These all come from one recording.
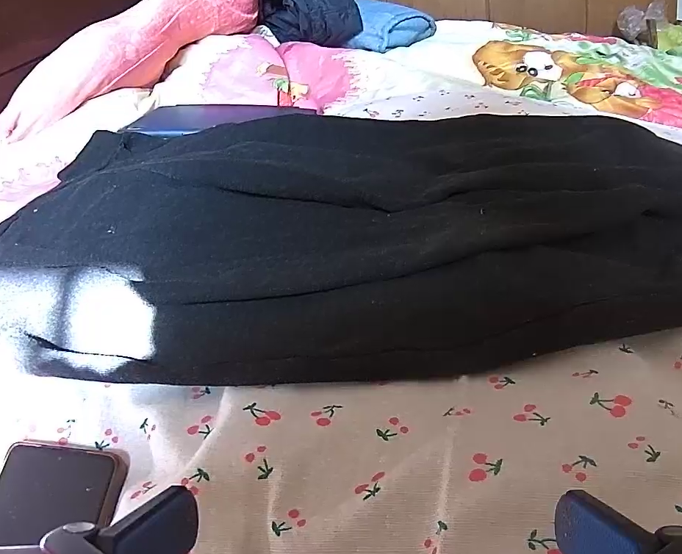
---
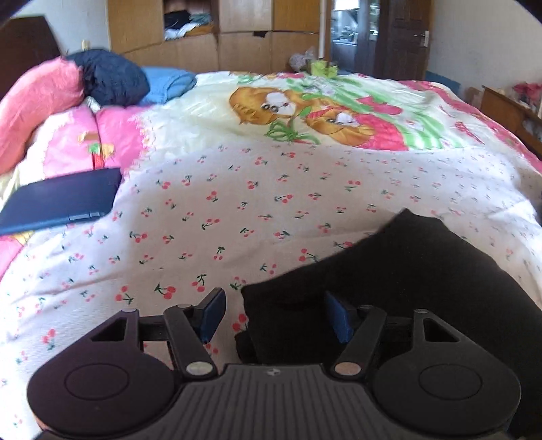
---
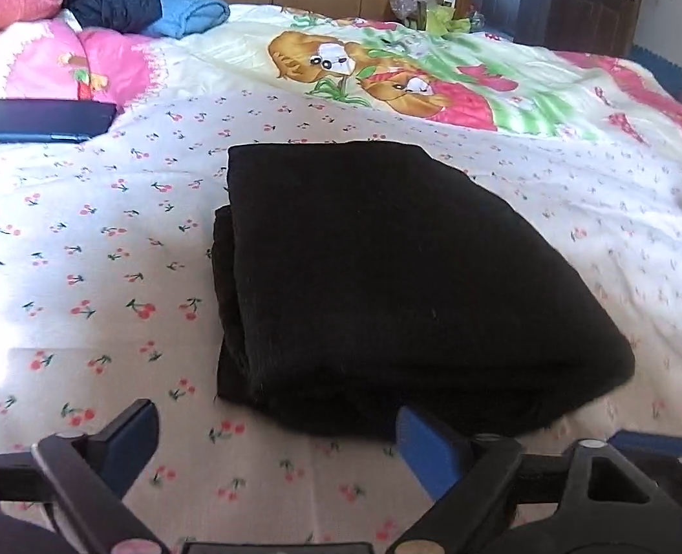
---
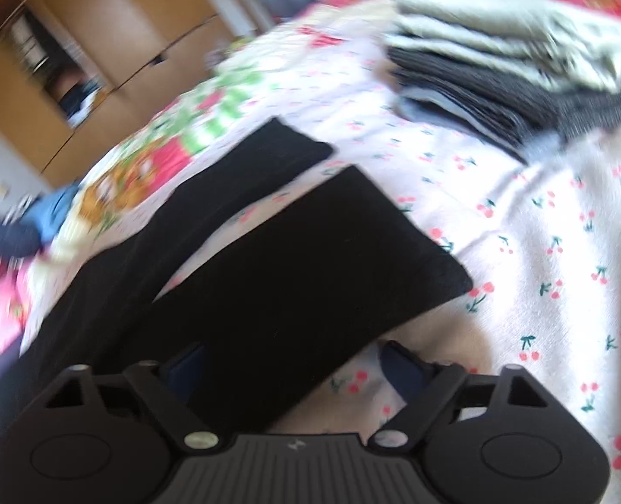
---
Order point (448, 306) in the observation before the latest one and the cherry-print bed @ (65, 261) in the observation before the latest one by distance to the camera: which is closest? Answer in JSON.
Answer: {"result": "point (448, 306) in the observation before the latest one"}
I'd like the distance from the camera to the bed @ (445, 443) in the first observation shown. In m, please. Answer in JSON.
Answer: {"result_m": 0.199}
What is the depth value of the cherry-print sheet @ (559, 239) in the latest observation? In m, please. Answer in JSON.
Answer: {"result_m": 0.129}
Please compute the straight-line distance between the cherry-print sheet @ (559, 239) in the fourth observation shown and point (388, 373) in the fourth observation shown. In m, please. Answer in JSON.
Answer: {"result_m": 0.112}
